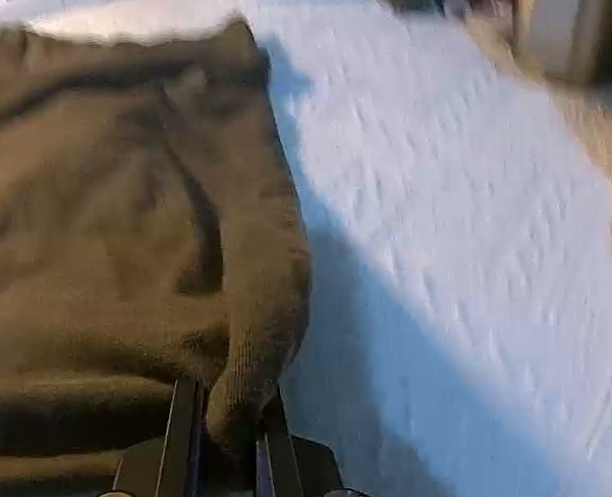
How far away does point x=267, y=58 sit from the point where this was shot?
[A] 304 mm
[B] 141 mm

[A] 304 mm

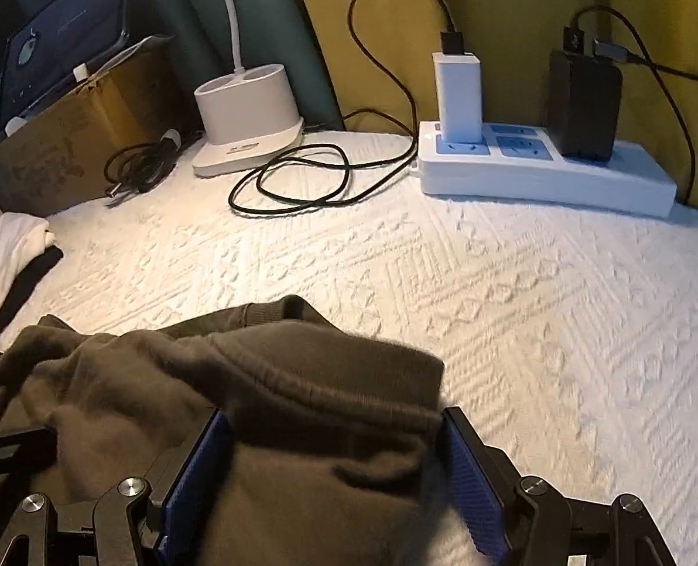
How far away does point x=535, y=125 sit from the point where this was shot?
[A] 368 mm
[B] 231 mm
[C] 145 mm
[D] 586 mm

[B] 231 mm

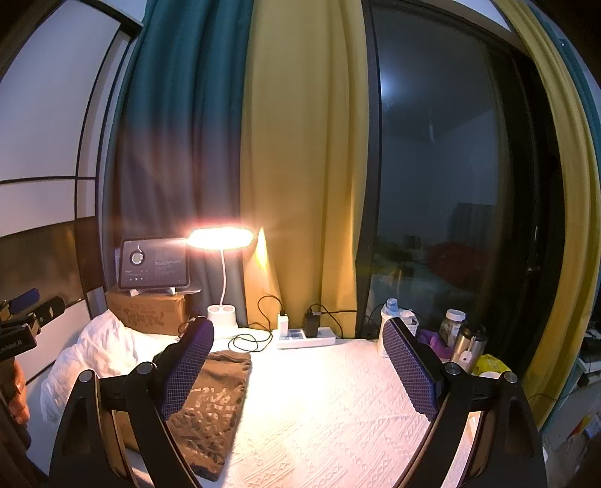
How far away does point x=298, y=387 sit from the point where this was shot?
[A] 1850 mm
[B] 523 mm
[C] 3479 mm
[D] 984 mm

[B] 523 mm

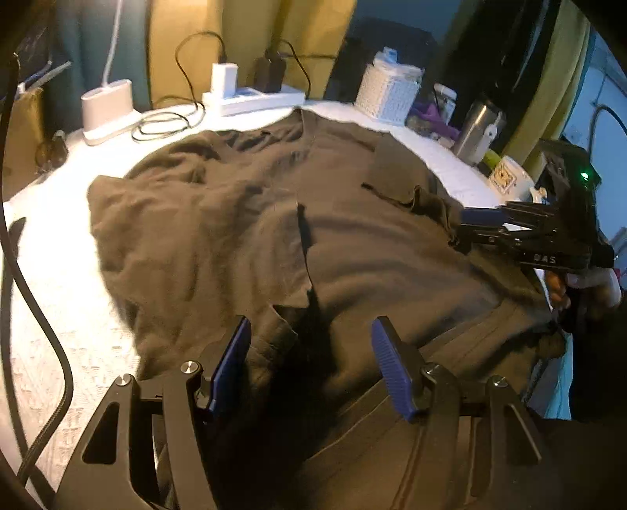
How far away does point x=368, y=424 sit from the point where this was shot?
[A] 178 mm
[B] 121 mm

[B] 121 mm

